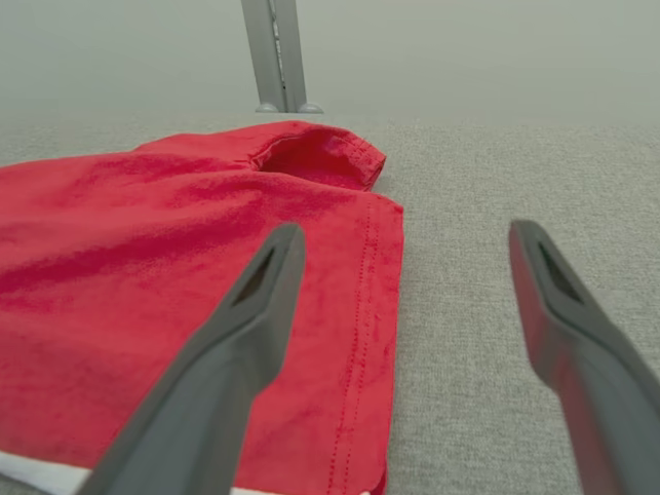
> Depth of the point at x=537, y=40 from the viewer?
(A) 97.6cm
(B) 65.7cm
B
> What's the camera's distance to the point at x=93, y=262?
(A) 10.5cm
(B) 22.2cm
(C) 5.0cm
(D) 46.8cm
B
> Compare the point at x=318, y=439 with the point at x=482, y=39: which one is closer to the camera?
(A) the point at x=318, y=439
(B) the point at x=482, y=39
A
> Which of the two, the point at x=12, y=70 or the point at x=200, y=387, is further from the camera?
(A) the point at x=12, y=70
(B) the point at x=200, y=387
A
